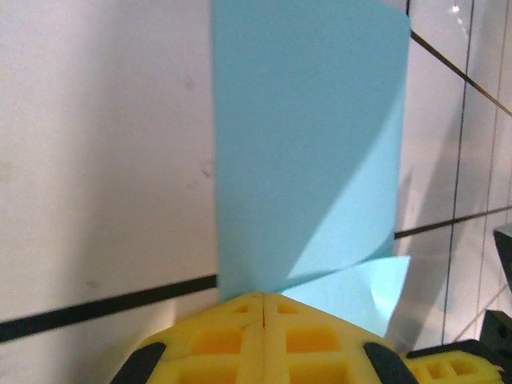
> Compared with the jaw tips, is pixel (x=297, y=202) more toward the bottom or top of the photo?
Pixel (x=297, y=202) is nearer the top of the photo than the jaw tips.
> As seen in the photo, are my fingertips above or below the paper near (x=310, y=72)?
In the photo, the fingertips are below the paper near (x=310, y=72).
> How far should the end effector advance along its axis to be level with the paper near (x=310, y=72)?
Roughly 43 millimeters.
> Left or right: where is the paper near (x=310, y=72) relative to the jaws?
Looks like right.
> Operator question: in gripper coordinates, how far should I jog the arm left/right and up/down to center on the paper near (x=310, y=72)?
Go 17 millimeters right and 62 millimeters up.
